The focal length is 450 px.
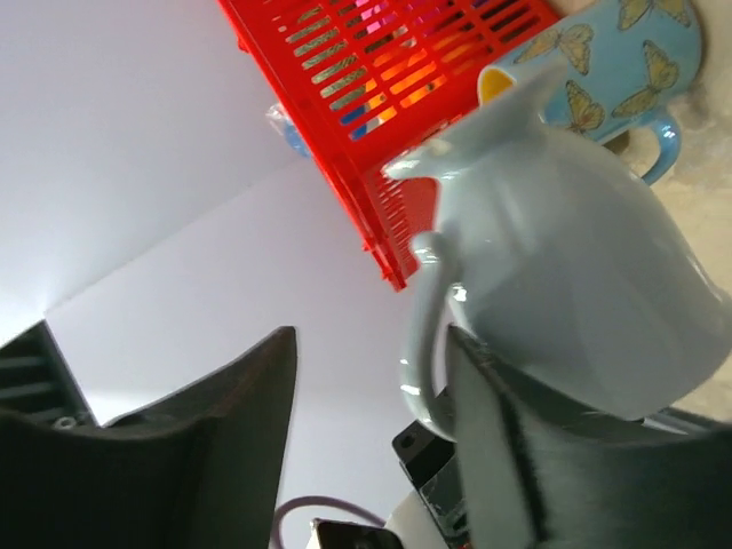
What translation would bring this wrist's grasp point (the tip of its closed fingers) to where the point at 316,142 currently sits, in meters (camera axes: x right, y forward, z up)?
(-0.043, 0.190, 0.123)

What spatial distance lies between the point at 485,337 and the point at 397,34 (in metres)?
0.338

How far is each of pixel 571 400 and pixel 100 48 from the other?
593 millimetres

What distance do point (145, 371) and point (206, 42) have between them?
0.657 metres

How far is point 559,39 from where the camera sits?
271mm

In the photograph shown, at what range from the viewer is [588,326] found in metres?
0.122

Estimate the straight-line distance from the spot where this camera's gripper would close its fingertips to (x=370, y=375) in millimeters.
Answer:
745

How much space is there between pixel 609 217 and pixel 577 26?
0.695ft

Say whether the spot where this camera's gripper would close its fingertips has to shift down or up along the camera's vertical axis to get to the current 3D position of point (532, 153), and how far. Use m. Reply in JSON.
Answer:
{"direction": "up", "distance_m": 0.054}

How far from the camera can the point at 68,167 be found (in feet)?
2.033

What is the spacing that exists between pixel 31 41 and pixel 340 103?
0.339 m

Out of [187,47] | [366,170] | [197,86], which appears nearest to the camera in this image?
[366,170]

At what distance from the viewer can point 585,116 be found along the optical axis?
0.886 ft

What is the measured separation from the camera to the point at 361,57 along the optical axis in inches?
14.48

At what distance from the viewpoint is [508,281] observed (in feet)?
0.415

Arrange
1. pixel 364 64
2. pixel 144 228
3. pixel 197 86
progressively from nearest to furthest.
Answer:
pixel 364 64 < pixel 197 86 < pixel 144 228

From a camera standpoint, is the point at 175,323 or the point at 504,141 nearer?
the point at 504,141

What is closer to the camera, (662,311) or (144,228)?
(662,311)

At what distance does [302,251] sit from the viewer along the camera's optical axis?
913mm

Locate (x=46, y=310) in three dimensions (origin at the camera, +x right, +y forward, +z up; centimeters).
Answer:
(-70.2, 94.9, -6.2)

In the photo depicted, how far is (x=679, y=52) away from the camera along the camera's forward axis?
0.267m

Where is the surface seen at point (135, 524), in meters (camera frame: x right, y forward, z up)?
(-0.030, 0.056, -0.030)

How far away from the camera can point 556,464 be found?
0.194 feet

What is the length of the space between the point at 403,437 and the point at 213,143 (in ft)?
2.189

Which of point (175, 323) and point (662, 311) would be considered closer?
point (662, 311)

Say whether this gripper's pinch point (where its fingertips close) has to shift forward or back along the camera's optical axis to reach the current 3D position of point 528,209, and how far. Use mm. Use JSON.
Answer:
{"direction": "back", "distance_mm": 27}

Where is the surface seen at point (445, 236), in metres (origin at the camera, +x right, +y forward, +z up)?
(0.021, 0.136, 0.014)
